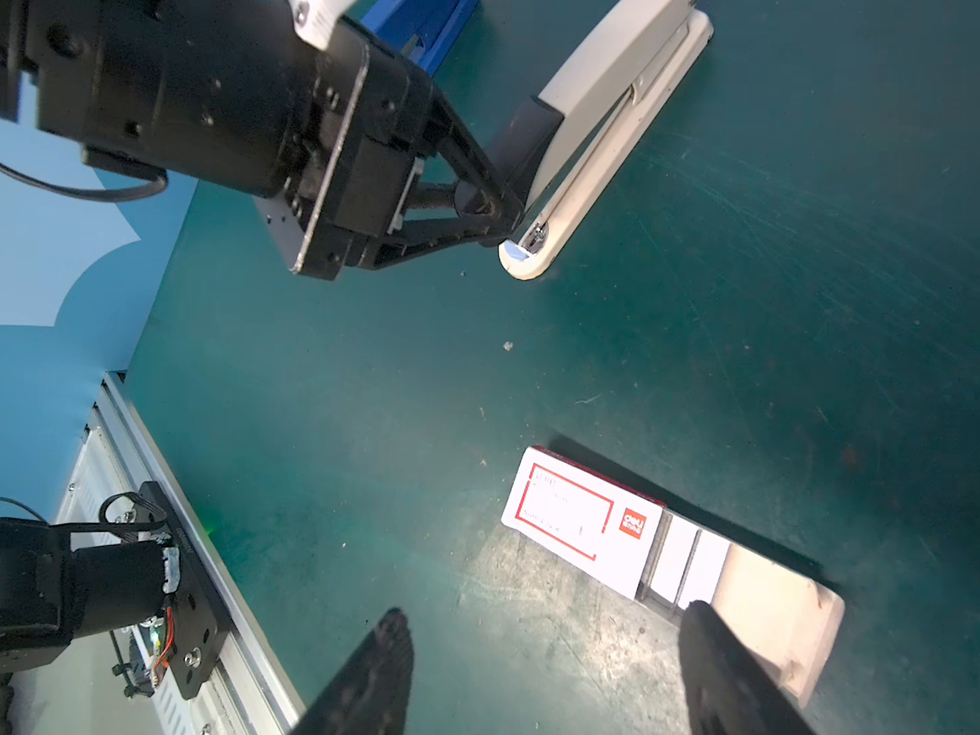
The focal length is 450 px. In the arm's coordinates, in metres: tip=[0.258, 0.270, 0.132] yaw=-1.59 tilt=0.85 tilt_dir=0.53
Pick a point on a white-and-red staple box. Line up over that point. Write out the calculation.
White-and-red staple box: at (587, 512)
Where the gripper would land: (668, 555)
Gap right in the image ≈ -0.032 m
Gap up in the image ≈ 0.016 m
Image right, in the arm's axes = (cos(yaw), sin(yaw)) = (cos(-1.59), sin(-1.59)) = (-0.019, -1.000)
Image up, in the arm's axes = (-sin(yaw), cos(yaw)) = (1.000, -0.019)
Move = gap right × image right + gap up × image up = -0.032 × (-0.019, -1.000) + 0.016 × (1.000, -0.019) = (0.017, 0.032) m
New position = tip + move = (0.258, 0.270) + (0.017, 0.032) = (0.275, 0.302) m
Length of the move = √(0.017² + 0.032²) = 0.036 m
Lined up already (within 0.02 m)? 0.036 ≥ 0.02, so no
